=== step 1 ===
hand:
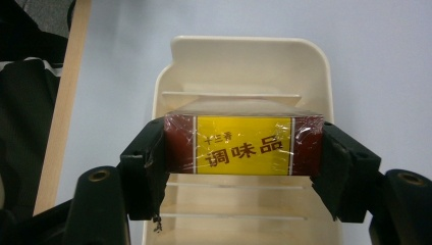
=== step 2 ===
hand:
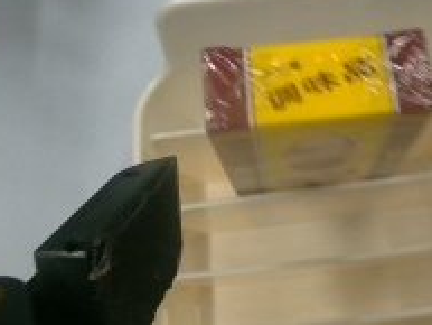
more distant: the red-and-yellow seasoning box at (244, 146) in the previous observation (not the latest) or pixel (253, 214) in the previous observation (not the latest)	pixel (253, 214) in the previous observation (not the latest)
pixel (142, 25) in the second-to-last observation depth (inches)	10.9
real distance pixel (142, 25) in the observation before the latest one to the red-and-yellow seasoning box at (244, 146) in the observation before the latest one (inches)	10.3
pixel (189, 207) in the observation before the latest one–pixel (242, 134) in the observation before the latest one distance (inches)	7.4
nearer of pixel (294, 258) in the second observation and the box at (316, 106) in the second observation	box at (316, 106) in the second observation
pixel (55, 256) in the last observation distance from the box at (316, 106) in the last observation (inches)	2.9
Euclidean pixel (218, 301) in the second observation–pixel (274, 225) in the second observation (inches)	1.7
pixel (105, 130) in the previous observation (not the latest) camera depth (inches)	9.9
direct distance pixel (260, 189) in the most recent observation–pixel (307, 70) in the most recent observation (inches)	2.7
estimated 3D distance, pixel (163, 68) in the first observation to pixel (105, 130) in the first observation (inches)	3.9
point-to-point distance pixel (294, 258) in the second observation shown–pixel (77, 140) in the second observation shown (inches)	5.1
